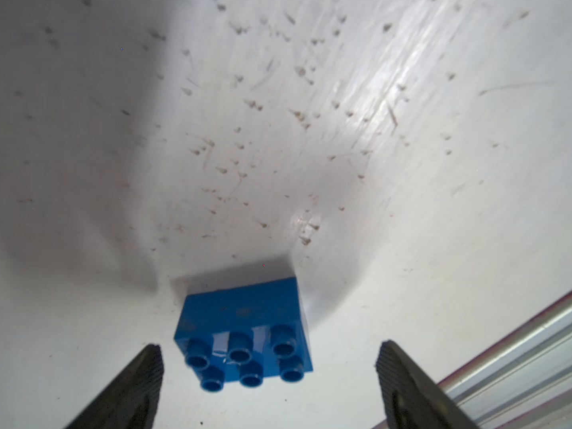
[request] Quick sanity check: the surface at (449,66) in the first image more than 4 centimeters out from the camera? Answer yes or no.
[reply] yes
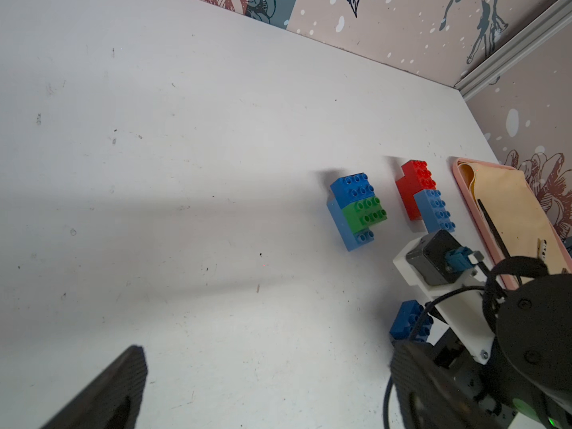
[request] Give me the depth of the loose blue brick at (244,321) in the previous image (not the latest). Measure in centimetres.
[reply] 9.9 centimeters
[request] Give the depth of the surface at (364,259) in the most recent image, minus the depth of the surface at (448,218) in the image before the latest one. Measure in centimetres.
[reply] 25.5 centimeters
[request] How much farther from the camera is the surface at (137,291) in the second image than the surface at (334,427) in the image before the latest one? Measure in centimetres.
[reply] 3.8 centimeters
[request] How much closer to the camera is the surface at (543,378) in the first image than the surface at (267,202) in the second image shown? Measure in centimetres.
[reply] 15.7 centimeters
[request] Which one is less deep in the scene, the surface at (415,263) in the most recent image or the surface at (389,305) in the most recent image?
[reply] the surface at (415,263) in the most recent image
